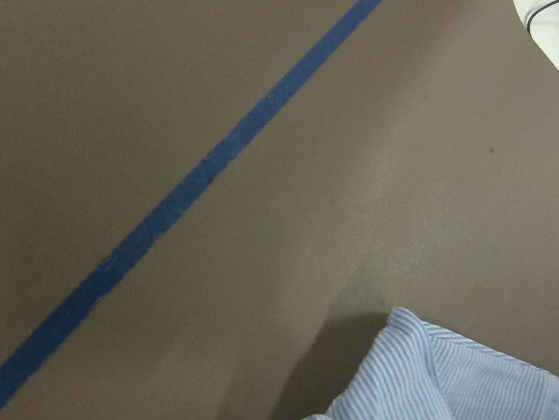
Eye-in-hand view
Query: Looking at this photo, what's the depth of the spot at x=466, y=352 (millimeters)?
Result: It's roughly 234 millimeters from the lens.
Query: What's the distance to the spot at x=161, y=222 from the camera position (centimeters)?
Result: I'd estimate 18.7 centimeters.
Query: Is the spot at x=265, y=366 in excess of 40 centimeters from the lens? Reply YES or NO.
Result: NO
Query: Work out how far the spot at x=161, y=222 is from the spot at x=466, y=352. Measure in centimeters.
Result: They're about 17.0 centimeters apart.
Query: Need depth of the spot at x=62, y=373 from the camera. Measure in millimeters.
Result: That's 160 millimeters.
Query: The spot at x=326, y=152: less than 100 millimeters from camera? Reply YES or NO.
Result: NO
